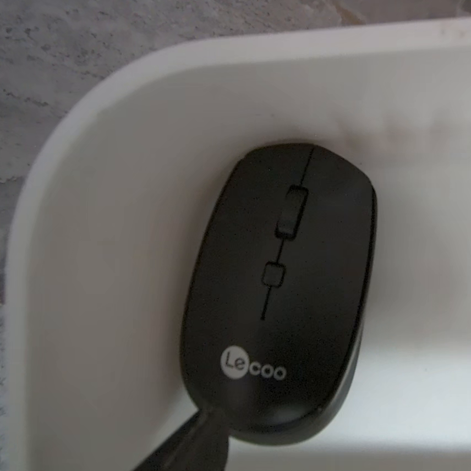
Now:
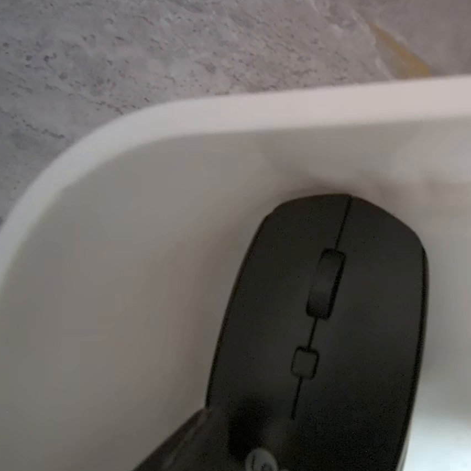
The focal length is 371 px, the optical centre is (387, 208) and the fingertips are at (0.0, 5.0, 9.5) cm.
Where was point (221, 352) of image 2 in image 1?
[199, 270]
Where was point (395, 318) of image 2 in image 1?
[349, 241]
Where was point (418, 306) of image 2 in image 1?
[368, 230]
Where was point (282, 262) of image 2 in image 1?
[255, 196]
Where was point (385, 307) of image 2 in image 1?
[343, 231]
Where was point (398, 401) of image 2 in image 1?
[350, 303]
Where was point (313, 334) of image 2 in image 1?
[280, 252]
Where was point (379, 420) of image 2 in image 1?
[335, 319]
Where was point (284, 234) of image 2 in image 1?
[255, 173]
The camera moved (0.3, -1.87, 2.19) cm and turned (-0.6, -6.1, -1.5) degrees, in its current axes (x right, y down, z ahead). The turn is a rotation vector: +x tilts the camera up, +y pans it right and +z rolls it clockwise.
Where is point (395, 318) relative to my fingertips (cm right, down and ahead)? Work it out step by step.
In image 1: (349, 241)
Lens distortion: small
With the camera's turn undone = (349, 241) rotated by (0.6, 6.1, 1.5) degrees = (388, 236)
Parallax in y = 236 - 318 = -82 px
Pixels from centre = 236 - 208 = 28 px
Depth = (focal length * move down - pixels from centre * move ahead) / parallax = (371 * (-1.87) - 28 * 2.19) / (-82) = (-693.77 - 61.32) / (-82) = -755.09 / (-82) = 9.2 cm
Right of the camera = (x - centre x) * depth / focal length = (395 - 387) * 9.2 / 371 = 0.2 cm
Down from the camera = (y - centre y) * depth / focal length = (318 - 208) * 9.2 / 371 = 2.7 cm
From the fingertips = (right, down, depth) - fingertips = (0.2, 2.7, 9.2) - (0.0, 5.0, 9.5) = (0.2, -2.3, -0.3) cm
Between the fingers? no
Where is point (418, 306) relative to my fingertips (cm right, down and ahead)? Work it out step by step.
In image 1: (368, 230)
Lens distortion: small
With the camera's turn undone = (368, 230) rotated by (0.6, 6.1, 1.5) degrees = (407, 226)
Parallax in y = 226 - 306 = -80 px
Pixels from centre = 226 - 208 = 18 px
Depth = (focal length * move down - pixels from centre * move ahead) / parallax = (371 * (-1.87) - 18 * 2.19) / (-80) = (-693.77 - 39.42) / (-80) = -733.19 / (-80) = 9.2 cm
Right of the camera = (x - centre x) * depth / focal length = (418 - 387) * 9.2 / 371 = 0.8 cm
Down from the camera = (y - centre y) * depth / focal length = (306 - 208) * 9.2 / 371 = 2.4 cm
From the fingertips = (right, down, depth) - fingertips = (0.8, 2.4, 9.2) - (0.0, 5.0, 9.5) = (0.8, -2.6, -0.3) cm
Between the fingers? no
